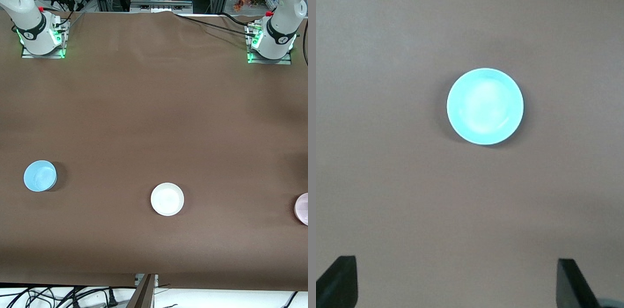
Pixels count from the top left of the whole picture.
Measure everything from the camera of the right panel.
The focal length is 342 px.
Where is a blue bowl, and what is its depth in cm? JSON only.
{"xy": [486, 105], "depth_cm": 57.3}
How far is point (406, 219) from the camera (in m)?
0.600
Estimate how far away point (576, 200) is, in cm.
59.1
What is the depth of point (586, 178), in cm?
58.7
